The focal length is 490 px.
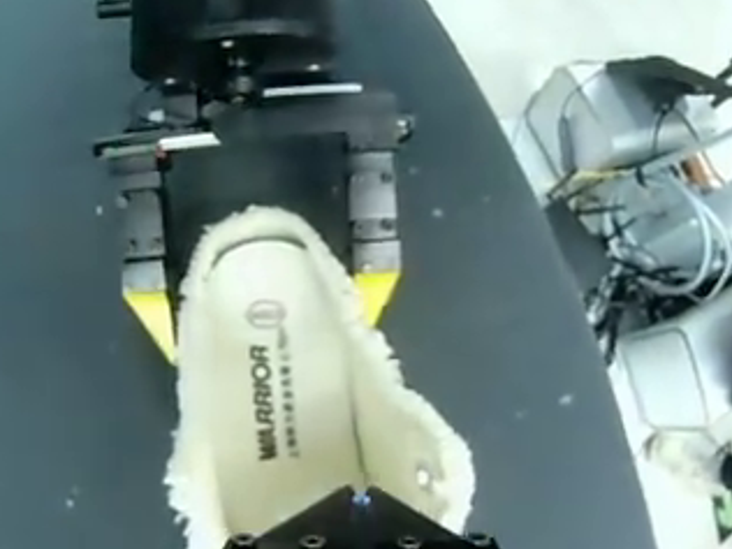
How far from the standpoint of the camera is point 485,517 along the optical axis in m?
0.232

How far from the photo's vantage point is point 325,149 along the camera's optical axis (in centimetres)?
27.0

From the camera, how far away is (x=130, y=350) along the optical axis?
0.226 m

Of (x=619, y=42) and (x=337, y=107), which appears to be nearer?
(x=337, y=107)

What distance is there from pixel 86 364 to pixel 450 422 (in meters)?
0.191

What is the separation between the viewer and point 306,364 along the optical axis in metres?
0.212

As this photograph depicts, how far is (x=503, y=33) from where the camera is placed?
1289mm

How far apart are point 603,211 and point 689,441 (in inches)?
26.24

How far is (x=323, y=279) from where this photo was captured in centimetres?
21.1

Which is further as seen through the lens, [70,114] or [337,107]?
[70,114]

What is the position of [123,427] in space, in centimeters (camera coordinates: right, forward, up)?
(-12.2, 21.6, -7.4)

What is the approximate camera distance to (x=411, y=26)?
1.012 feet

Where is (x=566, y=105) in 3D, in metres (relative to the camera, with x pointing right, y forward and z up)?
(0.411, 0.915, 0.356)

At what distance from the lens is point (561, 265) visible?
0.279m

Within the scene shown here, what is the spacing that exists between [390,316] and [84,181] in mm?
188

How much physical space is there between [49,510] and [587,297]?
1.008 m

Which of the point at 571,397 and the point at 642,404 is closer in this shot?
the point at 571,397
